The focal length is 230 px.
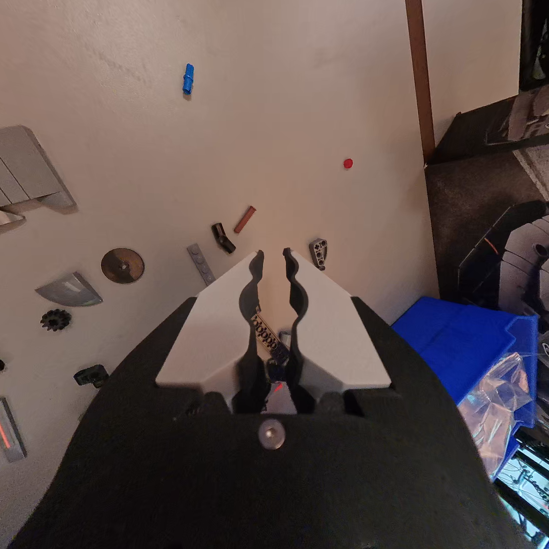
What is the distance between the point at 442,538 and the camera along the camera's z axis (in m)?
0.037

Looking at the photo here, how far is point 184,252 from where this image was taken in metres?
0.170

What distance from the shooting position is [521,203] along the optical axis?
0.196 meters

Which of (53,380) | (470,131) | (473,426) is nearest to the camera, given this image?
(53,380)

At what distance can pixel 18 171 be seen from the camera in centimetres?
11.9

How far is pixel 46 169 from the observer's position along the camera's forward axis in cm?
12.3

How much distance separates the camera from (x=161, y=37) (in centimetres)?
13.6

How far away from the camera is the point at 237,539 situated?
0.121ft

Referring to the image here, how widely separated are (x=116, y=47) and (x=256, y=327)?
8.04 inches

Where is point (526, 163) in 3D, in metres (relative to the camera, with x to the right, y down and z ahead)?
(0.198, -0.087, 0.181)

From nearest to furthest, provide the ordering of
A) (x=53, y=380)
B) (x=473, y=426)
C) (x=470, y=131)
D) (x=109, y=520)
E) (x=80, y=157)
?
1. (x=109, y=520)
2. (x=80, y=157)
3. (x=53, y=380)
4. (x=473, y=426)
5. (x=470, y=131)

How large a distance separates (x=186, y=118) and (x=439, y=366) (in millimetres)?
294

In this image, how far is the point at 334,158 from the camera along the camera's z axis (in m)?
0.202

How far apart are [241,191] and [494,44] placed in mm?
328

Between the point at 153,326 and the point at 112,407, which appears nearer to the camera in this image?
the point at 112,407

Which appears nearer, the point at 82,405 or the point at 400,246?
the point at 82,405

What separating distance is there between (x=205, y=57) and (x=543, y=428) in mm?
527

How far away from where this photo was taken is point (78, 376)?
155 millimetres

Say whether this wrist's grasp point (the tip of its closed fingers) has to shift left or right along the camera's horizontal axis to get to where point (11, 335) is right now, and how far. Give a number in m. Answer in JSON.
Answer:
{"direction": "left", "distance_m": 0.160}

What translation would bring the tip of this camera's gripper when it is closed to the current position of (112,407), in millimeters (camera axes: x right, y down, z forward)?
(-41, 48, -95)

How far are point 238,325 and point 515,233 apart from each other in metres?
0.271

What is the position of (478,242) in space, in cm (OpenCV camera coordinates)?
(21.4, -3.3, 24.1)

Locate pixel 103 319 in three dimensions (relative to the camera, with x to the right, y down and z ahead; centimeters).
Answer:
(-11.7, 3.1, 15.8)

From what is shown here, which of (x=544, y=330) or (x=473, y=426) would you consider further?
(x=544, y=330)

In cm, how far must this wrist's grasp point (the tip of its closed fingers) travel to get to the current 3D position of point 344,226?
10.4

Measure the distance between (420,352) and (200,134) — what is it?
28.1cm

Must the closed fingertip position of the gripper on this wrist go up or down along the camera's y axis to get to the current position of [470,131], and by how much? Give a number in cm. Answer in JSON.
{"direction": "up", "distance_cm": 12.4}
